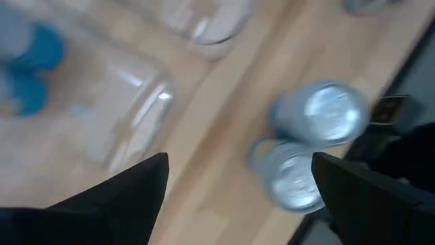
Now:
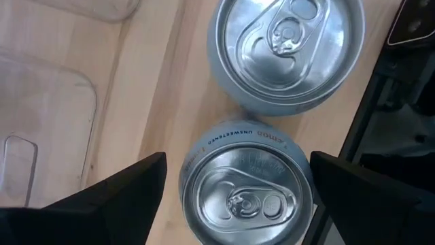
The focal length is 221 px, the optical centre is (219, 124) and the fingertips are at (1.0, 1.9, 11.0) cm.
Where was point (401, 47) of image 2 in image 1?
[375, 126]
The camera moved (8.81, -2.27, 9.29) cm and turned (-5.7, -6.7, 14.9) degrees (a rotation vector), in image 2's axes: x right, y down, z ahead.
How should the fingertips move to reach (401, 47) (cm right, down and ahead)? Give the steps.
Same point in image 1: (375, 126)
Lens distortion: small
With the camera's turn undone = (375, 126) rotated by (5.7, 6.7, -14.9) degrees = (411, 55)
Shift in x = 411 − 401 = 10 px
Pixels from centre = 411 − 219 = 192 px
Depth = (focal length × move right − pixels from centre × move ahead) / shift = (221 × 8.81 − 192 × 9.29) / 10 = (1947.01 − 1783.68) / 10 = 163.33 / 10 = 16.3 cm
Right of the camera ≈ 13.6 cm
Down from the camera ≈ -5.8 cm
Offset = (right, down, depth) − fingertips = (13.6, -5.8, 16.3) − (1.0, 1.9, 11.0) = (12.6, -7.7, 5.3) cm
Between the fingers? no
